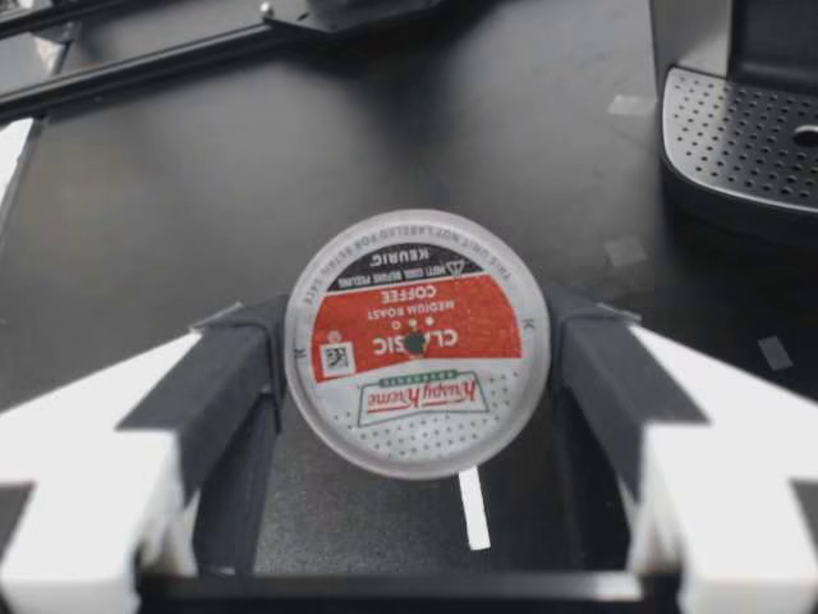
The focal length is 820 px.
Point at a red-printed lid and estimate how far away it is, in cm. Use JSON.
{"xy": [418, 354], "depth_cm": 11.4}
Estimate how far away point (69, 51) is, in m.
0.81
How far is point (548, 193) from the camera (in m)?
0.51
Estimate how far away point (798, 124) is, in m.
0.45
